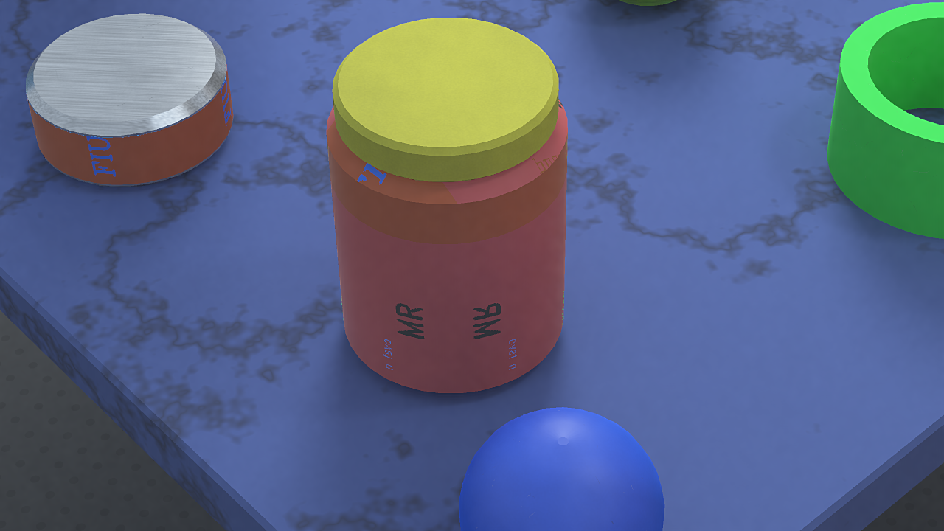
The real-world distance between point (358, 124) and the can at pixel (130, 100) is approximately 18.1 cm.
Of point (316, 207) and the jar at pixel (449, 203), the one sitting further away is point (316, 207).
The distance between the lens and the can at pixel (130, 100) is 75.6 cm.
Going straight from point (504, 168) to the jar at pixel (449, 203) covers 2.2 cm.
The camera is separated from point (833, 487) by 64.1 cm.
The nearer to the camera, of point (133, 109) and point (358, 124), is point (358, 124).
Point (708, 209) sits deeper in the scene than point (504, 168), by 14.3 cm.
